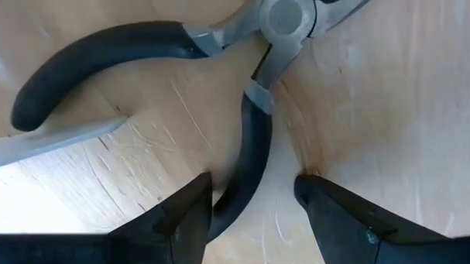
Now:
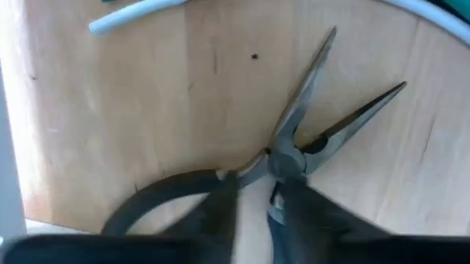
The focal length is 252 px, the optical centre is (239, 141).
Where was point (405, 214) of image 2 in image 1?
[446, 51]
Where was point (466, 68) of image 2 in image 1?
out of view
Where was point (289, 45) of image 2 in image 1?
out of view
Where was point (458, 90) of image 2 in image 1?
out of view
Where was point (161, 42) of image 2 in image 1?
out of view
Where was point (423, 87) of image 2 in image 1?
out of view
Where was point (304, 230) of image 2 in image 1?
on the gripper
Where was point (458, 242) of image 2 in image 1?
on the gripper
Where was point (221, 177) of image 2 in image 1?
on the gripper
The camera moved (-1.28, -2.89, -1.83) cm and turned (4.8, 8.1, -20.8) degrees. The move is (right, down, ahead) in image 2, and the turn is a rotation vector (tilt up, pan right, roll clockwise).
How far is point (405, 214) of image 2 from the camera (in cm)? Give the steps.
In image 1: (446, 51)
Lens distortion: small
With the camera's turn undone = (446, 51) rotated by (-4.8, -8.1, 20.8) degrees = (403, 145)
Parallax in y = 145 - 214 = -69 px
Pixels from centre = 145 - 141 = 4 px
Depth = (focal length * move down - pixels from centre * move ahead) / parallax = (252 * (-2.89) - 4 * (-1.83)) / (-69) = (-728.28 - (-7.32)) / (-69) = -720.96 / (-69) = 10.4 cm
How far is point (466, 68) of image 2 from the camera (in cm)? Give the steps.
In image 1: out of view, so can't triangulate
Estimated depth ≈ 8.3 cm
